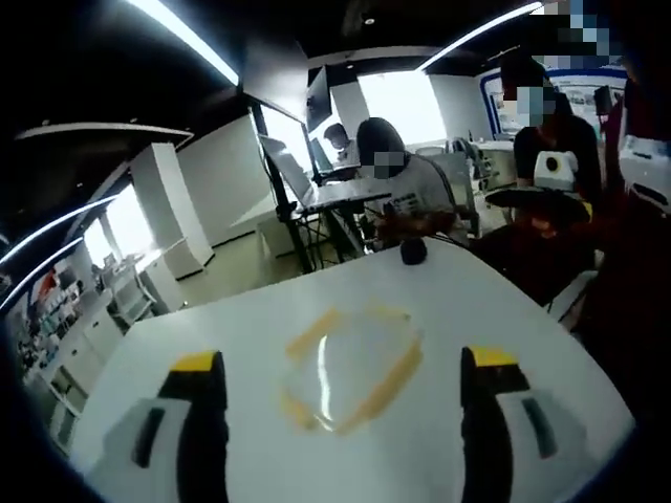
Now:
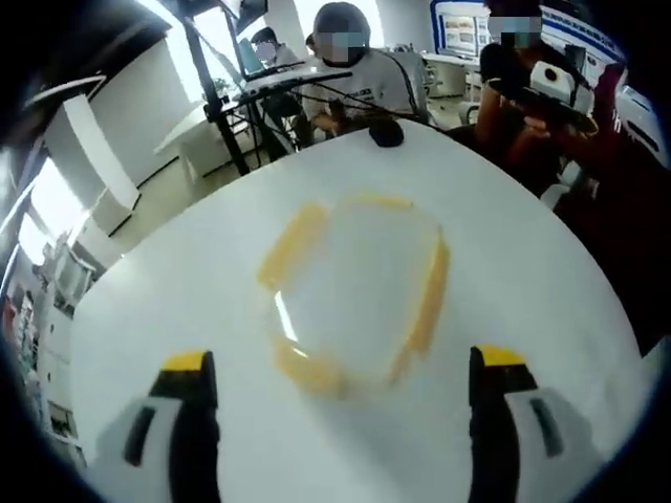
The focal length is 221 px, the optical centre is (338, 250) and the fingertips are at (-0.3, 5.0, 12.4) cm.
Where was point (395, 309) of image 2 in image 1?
[363, 387]
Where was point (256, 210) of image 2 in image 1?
[298, 307]
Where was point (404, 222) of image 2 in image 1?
[395, 331]
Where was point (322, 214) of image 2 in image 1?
[339, 318]
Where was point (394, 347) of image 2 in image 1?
[350, 411]
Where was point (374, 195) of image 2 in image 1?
[383, 309]
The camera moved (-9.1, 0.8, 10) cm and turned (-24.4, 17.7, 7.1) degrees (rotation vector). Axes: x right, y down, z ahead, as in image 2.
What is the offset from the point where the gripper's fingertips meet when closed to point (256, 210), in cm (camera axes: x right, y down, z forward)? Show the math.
Same point in image 1: (298, 307)
Lens distortion: too large to triangulate
Depth: about 32.0 cm
Right of the camera: about -12.7 cm
Down from the camera: about -6.2 cm
Offset = (right, down, depth) - fingertips = (-12.7, -6.2, 32.0) - (-0.3, 5.0, 12.4) = (-12.4, -11.2, 19.6) cm
Between the fingers? no
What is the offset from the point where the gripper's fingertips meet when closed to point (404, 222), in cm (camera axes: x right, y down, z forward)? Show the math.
Same point in image 1: (395, 331)
Lens distortion: small
Corrected for the turn = (395, 331) rotated by (24.4, -17.7, -7.1) degrees = (327, 229)
Disparity in x = 327 - 404 = -77 px
Pixels from centre = 327 - 338 = -11 px
Depth = (focal length * move right - pixels from centre * move ahead) / disparity = (221 * (-9.1) - (-11) * 10) / (-77) = (-2011.1 - (-110)) / (-77) = -1901.1 / (-77) = 24.7 cm
Right of the camera: about 7.6 cm
Down from the camera: about -3.2 cm
Offset = (right, down, depth) - fingertips = (7.6, -3.2, 24.7) - (-0.3, 5.0, 12.4) = (7.9, -8.2, 12.3) cm
Between the fingers? no
